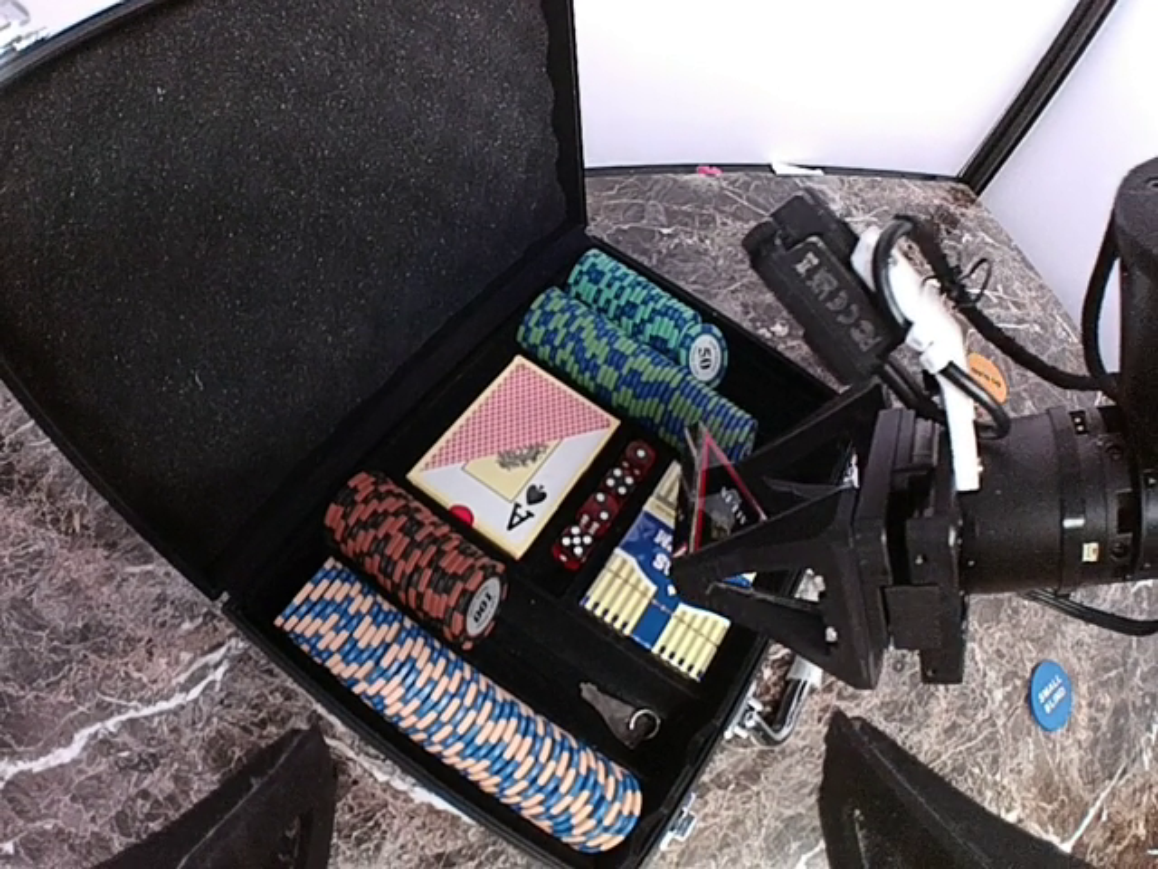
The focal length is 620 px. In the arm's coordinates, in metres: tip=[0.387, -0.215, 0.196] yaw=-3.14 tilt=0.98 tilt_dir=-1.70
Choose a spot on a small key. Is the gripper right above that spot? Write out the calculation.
Small key: at (634, 725)
Spot straight below the gripper: (501, 774)
Offset right in the image ~ 0.062 m
Offset up in the image ~ 0.023 m
Image right, in the arm's axes = (cos(yaw), sin(yaw)) = (cos(-3.14), sin(-3.14)) = (-1.000, -0.002)
Image up, in the arm's axes = (-sin(yaw), cos(yaw)) = (0.002, -1.000)
Move = offset right * image right + offset up * image up = 0.062 * (-1.000, -0.002) + 0.023 * (0.002, -1.000) = (-0.062, -0.023) m
Target = tip + move = (0.387, -0.215) + (-0.062, -0.023) = (0.325, -0.238) m
Length of the move = sqrt((-0.062)**2 + (-0.023)**2) = 0.066 m
Lined up (within 0.02 m)? 0.066 >= 0.02, so no
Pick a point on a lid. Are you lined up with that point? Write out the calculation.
Lid: at (259, 194)
Spot straight below the gripper: (501, 774)
Offset right in the image ~ -0.104 m
Offset up in the image ~ 0.169 m
Image right, in the arm's axes = (cos(yaw), sin(yaw)) = (cos(-3.14), sin(-3.14)) = (-1.000, -0.002)
Image up, in the arm's axes = (-sin(yaw), cos(yaw)) = (0.002, -1.000)
Move = offset right * image right + offset up * image up = -0.104 * (-1.000, -0.002) + 0.169 * (0.002, -1.000) = (0.104, -0.169) m
Target = tip + move = (0.387, -0.215) + (0.104, -0.169) = (0.491, -0.384) m
Length of the move = sqrt(0.104**2 + (-0.169)**2) = 0.198 m
Lined up (within 0.02 m)? 0.198 >= 0.02, so no
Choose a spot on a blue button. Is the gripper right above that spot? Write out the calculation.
Blue button: at (1052, 688)
Spot straight below the gripper: (501, 774)
Offset right in the image ~ 0.365 m
Offset up in the image ~ 0.011 m
Image right, in the arm's axes = (cos(yaw), sin(yaw)) = (cos(-3.14), sin(-3.14)) = (-1.000, -0.002)
Image up, in the arm's axes = (-sin(yaw), cos(yaw)) = (0.002, -1.000)
Move = offset right * image right + offset up * image up = 0.365 * (-1.000, -0.002) + 0.011 * (0.002, -1.000) = (-0.365, -0.012) m
Target = tip + move = (0.387, -0.215) + (-0.365, -0.012) = (0.022, -0.227) m
Length of the move = sqrt((-0.365)**2 + (-0.012)**2) = 0.365 m
Lined up (within 0.02 m)? 0.365 >= 0.02, so no
